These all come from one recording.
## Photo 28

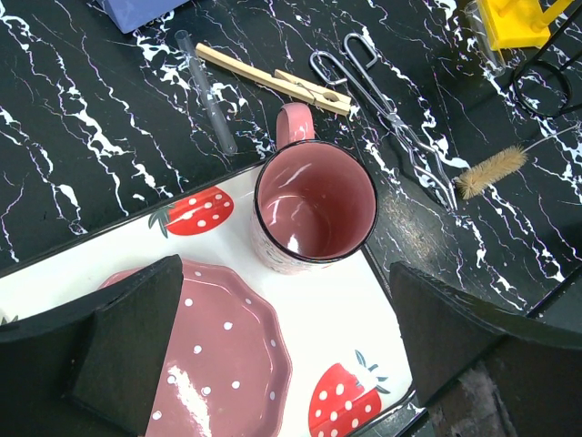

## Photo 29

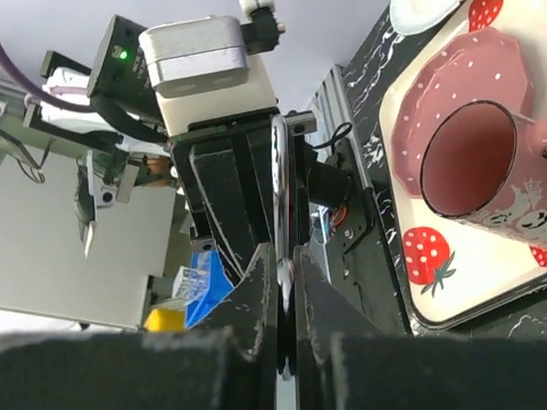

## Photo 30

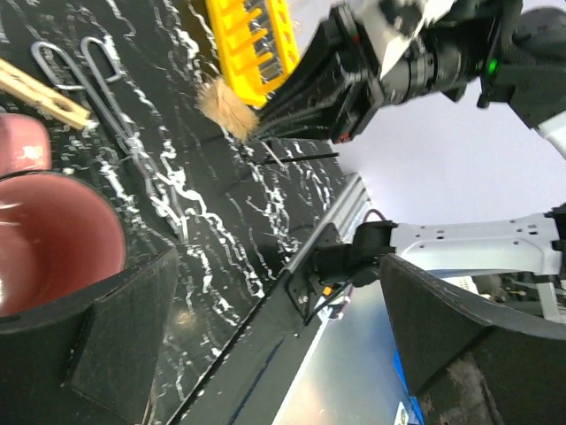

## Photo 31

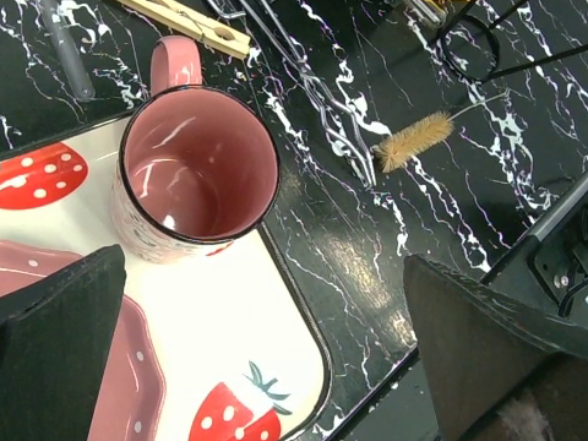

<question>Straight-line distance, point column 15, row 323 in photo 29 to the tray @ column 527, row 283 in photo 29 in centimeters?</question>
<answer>About 228.1 centimeters apart.</answer>
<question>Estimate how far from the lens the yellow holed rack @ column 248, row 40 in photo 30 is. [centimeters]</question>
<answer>Maybe 50.3 centimeters.</answer>
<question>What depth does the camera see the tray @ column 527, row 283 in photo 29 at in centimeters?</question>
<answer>Roughly 35.4 centimeters.</answer>
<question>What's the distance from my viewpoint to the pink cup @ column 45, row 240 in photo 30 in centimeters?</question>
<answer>Its depth is about 26.6 centimeters.</answer>
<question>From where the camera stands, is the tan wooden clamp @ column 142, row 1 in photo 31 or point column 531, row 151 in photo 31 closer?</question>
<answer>Should be the tan wooden clamp @ column 142, row 1 in photo 31.</answer>
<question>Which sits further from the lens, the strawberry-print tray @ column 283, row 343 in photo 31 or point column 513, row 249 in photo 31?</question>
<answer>Probably point column 513, row 249 in photo 31.</answer>
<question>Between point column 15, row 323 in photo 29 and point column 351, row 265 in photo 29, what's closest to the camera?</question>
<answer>Point column 351, row 265 in photo 29 is in front.</answer>
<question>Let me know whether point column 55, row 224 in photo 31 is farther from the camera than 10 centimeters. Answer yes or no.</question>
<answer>yes</answer>
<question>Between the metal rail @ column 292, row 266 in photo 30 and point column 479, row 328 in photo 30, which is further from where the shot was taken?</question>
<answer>The metal rail @ column 292, row 266 in photo 30 is further away.</answer>
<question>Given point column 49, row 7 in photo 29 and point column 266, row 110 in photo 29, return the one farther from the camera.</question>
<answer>The more distant is point column 49, row 7 in photo 29.</answer>
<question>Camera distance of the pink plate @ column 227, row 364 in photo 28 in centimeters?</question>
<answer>Estimated at 31.0 centimeters.</answer>
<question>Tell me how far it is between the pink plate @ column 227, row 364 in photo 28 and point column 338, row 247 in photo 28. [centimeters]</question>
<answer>Approximately 14.2 centimeters.</answer>
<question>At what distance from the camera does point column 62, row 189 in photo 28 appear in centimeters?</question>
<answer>Its depth is about 33.6 centimeters.</answer>
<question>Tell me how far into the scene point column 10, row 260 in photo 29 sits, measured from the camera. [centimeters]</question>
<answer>Roughly 219.0 centimeters.</answer>
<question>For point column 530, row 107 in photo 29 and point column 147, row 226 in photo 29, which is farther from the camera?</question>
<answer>I'd go with point column 147, row 226 in photo 29.</answer>
